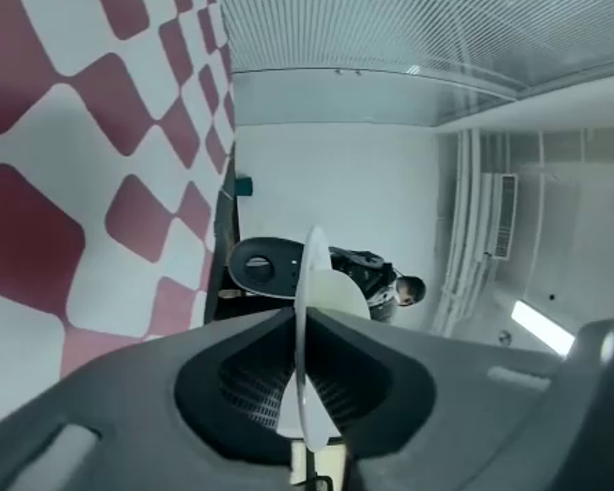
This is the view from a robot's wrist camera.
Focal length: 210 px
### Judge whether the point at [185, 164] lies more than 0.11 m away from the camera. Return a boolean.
True

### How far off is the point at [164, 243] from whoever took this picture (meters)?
0.210 m

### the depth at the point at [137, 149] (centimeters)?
15.4 cm

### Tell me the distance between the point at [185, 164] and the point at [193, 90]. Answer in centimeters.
12.5 cm

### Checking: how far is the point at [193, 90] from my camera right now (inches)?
9.3 in

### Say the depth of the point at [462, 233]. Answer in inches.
87.3 in

